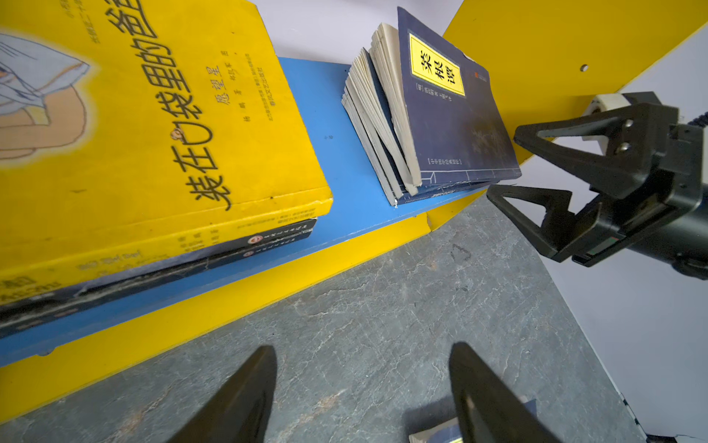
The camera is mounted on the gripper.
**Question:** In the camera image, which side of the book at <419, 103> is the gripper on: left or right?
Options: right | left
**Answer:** left

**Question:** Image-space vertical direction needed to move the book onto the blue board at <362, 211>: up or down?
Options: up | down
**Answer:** down

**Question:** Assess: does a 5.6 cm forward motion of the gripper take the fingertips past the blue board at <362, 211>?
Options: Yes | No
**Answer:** No

